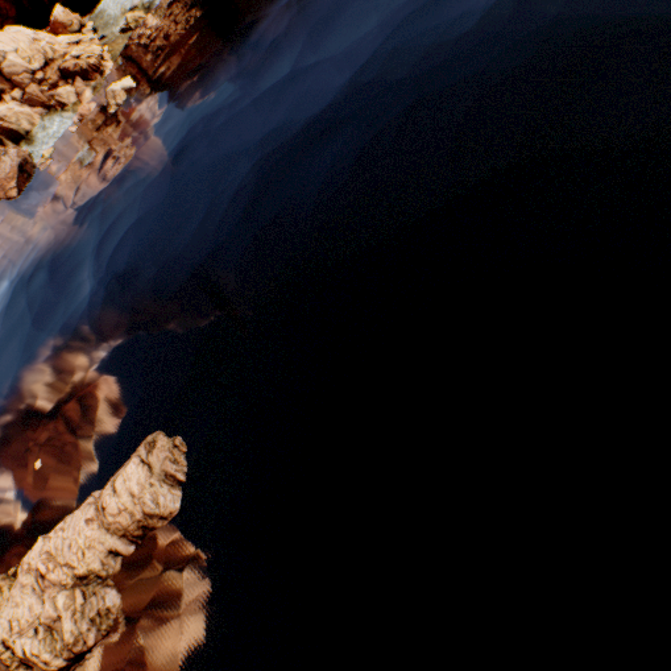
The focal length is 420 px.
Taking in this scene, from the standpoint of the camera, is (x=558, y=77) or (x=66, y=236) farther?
(x=66, y=236)

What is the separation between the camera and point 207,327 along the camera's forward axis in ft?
41.4

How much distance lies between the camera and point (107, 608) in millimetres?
9971

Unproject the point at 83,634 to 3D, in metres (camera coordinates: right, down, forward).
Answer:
(-5.21, 6.23, 9.58)

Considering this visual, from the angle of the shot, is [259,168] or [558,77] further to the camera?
[259,168]

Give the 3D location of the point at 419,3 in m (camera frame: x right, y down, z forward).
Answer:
(2.94, -11.47, 13.89)

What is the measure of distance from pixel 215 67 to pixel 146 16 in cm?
2157

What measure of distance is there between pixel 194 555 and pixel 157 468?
2.44 meters

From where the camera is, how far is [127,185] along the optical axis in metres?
21.1

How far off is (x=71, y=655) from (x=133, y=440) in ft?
15.2

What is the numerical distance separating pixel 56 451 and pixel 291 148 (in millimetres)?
12357

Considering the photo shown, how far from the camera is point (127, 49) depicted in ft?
112

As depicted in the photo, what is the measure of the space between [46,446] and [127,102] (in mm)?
22850

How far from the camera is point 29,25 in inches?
2139

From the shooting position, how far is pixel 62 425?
576 inches

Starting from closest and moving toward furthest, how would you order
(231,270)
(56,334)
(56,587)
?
(56,587) < (231,270) < (56,334)

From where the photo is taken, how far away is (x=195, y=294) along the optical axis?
13.7 meters

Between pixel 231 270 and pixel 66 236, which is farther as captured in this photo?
pixel 66 236

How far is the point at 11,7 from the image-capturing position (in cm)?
5743

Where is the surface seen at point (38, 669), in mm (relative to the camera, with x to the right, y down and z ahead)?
(-6313, 7140, 9956)

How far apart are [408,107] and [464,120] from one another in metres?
2.21

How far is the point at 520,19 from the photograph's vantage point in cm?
1077

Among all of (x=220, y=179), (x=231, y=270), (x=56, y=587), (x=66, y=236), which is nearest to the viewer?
(x=56, y=587)
